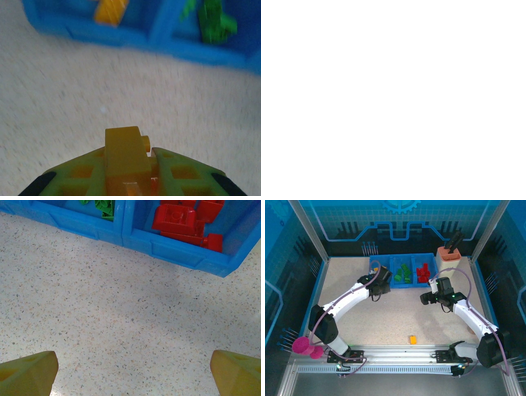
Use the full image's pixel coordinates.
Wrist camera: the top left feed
* **measured depth of the orange lego near 110,10:** 0.23 m.
* **the point at 123,148 observed depth:** 0.08 m.
* **viewer distance to the orange-yellow lego near 122,143:** 0.08 m.
* **lens-to-point at 154,132 distance:** 0.26 m.
